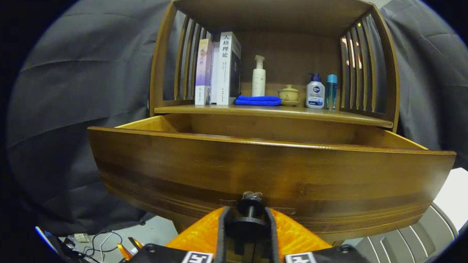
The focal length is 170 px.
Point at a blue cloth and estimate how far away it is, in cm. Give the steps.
Pixel: (255, 100)
Edge pixels: (235, 99), (280, 101)
Size in the image = √((280 − 235)² + (101 − 99)²) = 45 px
Actual size ≈ 12.9 cm
Depth = focal length × actual size ÷ size in the image = 170 × 12.9 ÷ 45 = 48.7 cm
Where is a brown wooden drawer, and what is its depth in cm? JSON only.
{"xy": [344, 174], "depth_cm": 13.4}
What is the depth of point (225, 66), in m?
0.42
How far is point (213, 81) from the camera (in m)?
0.45
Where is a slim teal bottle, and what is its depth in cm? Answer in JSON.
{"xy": [331, 89], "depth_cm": 48.6}
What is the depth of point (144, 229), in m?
0.70
